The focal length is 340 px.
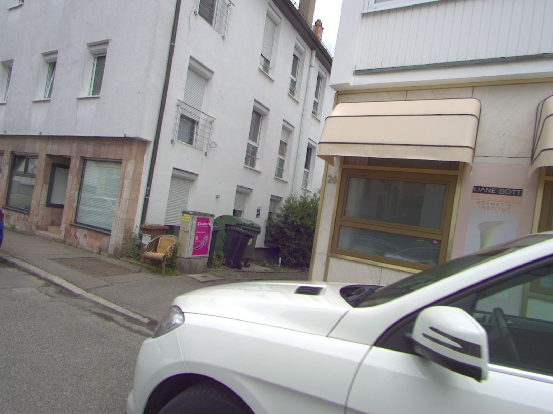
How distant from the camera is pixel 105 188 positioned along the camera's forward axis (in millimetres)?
8666

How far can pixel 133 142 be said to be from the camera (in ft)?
26.5

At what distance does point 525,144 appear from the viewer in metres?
4.25

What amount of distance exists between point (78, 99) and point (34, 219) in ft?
12.2

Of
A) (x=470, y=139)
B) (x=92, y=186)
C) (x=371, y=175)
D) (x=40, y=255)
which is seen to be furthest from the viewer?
(x=92, y=186)

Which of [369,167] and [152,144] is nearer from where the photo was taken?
[369,167]

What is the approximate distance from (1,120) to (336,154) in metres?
12.2

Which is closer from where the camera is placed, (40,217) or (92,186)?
(92,186)

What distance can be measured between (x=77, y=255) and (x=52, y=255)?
1.66 ft

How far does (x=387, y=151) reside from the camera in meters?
4.22

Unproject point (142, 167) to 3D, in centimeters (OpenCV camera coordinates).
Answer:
(-322, -91, 818)

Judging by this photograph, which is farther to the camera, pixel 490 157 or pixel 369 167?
pixel 369 167

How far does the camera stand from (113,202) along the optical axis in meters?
8.47

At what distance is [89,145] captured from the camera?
8881mm

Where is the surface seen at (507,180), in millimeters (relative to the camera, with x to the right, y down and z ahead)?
(2869, -314, 4283)

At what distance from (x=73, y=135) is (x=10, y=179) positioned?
3.85m

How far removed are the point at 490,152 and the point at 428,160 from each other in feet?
3.53

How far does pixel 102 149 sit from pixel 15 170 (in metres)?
4.79

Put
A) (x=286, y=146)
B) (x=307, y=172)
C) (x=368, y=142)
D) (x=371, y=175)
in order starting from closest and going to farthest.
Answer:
1. (x=368, y=142)
2. (x=371, y=175)
3. (x=286, y=146)
4. (x=307, y=172)

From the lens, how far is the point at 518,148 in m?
4.27

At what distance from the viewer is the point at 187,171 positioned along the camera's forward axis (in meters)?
9.31

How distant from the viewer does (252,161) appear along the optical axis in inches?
507

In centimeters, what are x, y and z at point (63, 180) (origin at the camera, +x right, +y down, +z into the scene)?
(-663, -79, 1054)
